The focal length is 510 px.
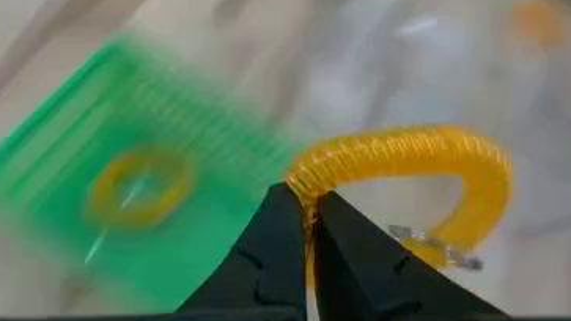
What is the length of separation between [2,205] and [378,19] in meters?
0.32

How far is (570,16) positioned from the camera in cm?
51.4

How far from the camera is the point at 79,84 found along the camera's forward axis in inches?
10.32

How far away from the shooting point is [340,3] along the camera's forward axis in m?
0.42

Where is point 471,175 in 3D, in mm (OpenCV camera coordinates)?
(41, 3, 114)

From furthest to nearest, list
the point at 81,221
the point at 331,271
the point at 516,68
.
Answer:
the point at 516,68 → the point at 81,221 → the point at 331,271

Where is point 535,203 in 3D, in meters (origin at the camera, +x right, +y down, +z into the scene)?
(0.187, 0.032, 0.392)

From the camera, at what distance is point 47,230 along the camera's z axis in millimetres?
274

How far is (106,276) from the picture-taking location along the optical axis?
276mm

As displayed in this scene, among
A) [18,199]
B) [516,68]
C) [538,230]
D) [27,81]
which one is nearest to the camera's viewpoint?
[18,199]

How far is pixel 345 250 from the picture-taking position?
3.10 inches

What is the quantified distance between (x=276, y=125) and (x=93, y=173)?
0.407 feet

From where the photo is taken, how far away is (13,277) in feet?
0.86

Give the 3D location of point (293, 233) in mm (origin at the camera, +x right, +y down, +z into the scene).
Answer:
(1, 12, 84)

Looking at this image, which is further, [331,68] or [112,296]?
[331,68]

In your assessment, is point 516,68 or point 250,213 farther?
point 516,68

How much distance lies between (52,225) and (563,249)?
34.7 centimetres

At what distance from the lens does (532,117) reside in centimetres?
43.3

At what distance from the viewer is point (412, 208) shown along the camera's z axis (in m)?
0.36

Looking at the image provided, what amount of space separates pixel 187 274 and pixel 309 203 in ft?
0.68

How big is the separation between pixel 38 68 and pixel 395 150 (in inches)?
11.17

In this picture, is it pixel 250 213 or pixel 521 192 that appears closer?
pixel 250 213

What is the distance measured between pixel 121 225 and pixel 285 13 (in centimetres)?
21.2
